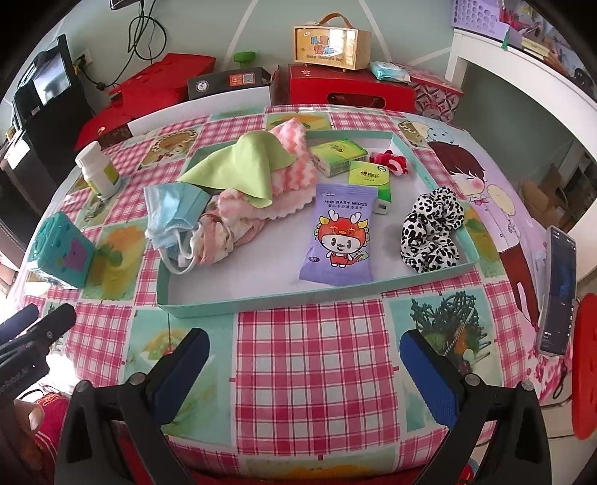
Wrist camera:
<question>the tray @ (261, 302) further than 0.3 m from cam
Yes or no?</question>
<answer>no</answer>
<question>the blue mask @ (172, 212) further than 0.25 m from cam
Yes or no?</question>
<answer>no</answer>
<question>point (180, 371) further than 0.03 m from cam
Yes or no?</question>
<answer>yes</answer>
